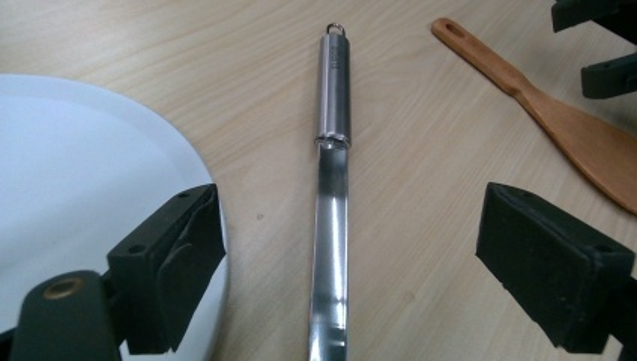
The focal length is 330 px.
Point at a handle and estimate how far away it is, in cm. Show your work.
Location: (505, 75)
Endpoints: (435, 20), (523, 90)
Size in pixels = sqrt((523 - 435)^2 + (90 - 20)^2) = 112 px
Real size: about 9.1 cm
Distance = focal length * real size / size in pixels = 330 * 9.1 / 112 = 26.8 cm
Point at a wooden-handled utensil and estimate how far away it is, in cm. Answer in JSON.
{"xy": [598, 146], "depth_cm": 23.2}
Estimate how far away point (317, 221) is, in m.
0.164
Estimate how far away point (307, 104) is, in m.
0.209
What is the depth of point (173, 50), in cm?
21.1
